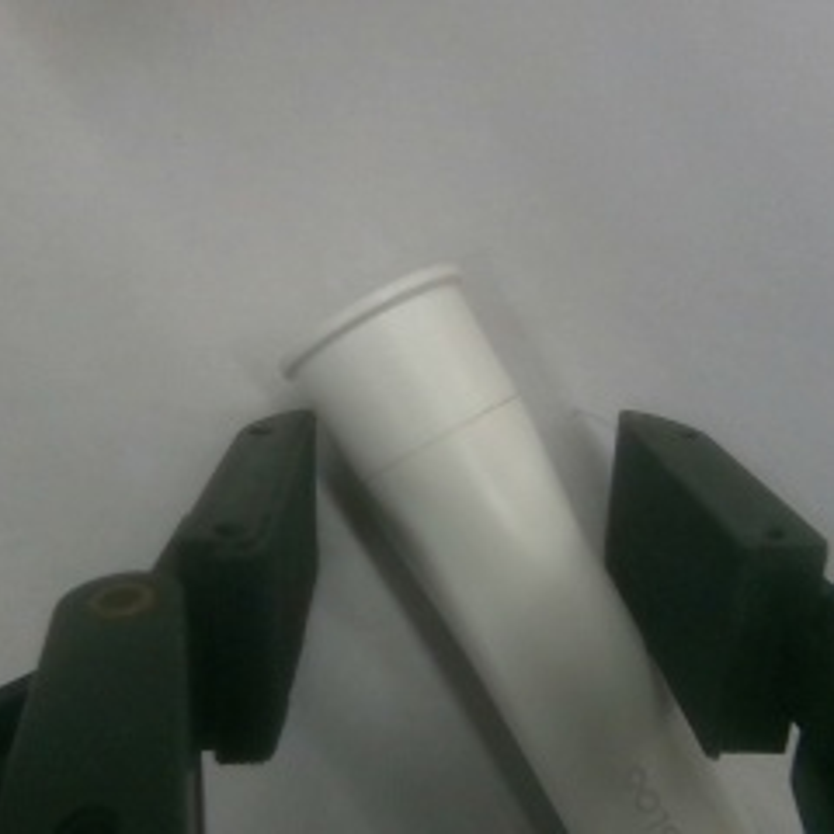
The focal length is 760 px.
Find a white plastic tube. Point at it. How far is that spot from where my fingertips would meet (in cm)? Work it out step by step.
Where the fingertips would meet: at (454, 460), depth ≈ 11.2 cm
White plastic tube: at (397, 373), depth ≈ 9.1 cm
Forward = object depth − fingertip depth = 9.1 − 11.2 = -2.1 cm
Right of the fingertips ≈ -0.8 cm
Down from the fingertips ≈ -1.2 cm
Distance = √(forward² + right² + down²) = √((-2.1)² + (-0.8)² + (-1.2)²) = 2.5 cm
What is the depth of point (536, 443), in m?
0.084
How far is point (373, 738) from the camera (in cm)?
11.1
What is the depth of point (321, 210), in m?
0.120
